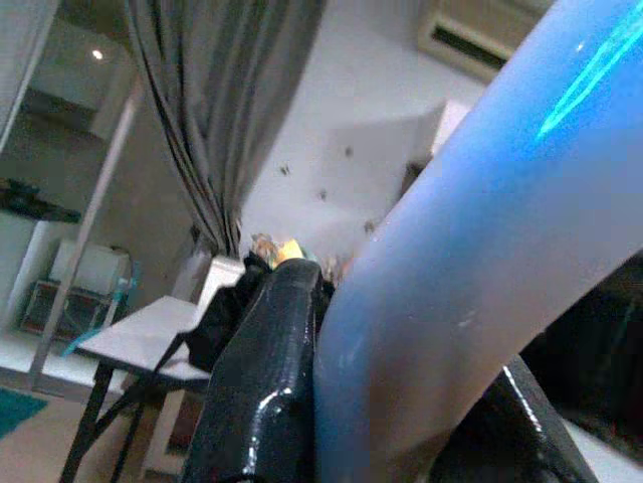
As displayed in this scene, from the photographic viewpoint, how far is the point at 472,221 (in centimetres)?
6.2

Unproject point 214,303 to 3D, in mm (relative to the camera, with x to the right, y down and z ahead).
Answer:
(-228, 143, 861)

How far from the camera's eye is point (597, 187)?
5.6cm

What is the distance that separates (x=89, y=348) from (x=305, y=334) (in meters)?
0.890

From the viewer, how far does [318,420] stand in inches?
2.34

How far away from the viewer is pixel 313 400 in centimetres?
6.0

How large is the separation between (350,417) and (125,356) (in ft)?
2.890

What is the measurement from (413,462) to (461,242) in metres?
0.034

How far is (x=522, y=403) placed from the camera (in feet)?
0.209

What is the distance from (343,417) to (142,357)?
34.77 inches

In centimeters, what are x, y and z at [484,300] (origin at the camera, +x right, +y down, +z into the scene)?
(2.5, 1.0, 6.2)

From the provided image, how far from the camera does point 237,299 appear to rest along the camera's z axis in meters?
0.826

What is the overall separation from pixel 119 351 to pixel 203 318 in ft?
0.577

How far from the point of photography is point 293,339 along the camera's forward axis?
64 mm

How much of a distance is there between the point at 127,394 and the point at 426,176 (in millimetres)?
1009

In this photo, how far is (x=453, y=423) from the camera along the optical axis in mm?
61

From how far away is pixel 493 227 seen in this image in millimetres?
60

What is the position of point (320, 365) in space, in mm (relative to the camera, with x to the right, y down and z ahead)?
(0, 20, 63)
